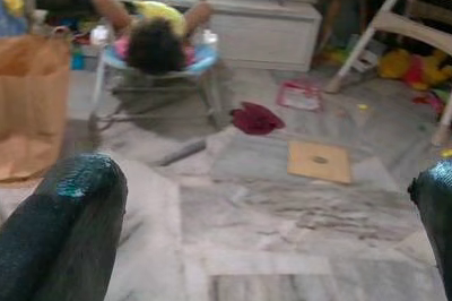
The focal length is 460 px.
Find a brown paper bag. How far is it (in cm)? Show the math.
Position in the image: (10, 103)
Opposite edges: (6, 37), (28, 178)
Span in the image = √((28 - 6)² + (178 - 37)²) = 143 px
Real span ≈ 38.7 cm
Depth = focal length · real span / span in the image = 460 · 38.7 / 143 = 124.5 cm
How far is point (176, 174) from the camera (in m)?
1.391
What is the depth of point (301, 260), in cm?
116.3
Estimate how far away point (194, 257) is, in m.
1.129
